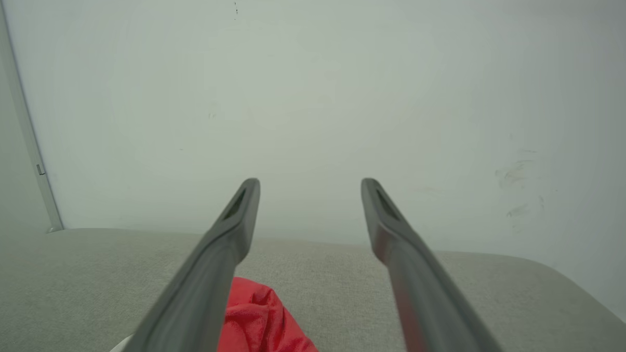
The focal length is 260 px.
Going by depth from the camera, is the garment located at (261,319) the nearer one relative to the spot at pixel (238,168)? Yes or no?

yes

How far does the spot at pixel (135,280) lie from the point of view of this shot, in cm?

37.8 centimeters

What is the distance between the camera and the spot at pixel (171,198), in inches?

29.0 inches

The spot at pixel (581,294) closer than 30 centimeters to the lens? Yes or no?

no

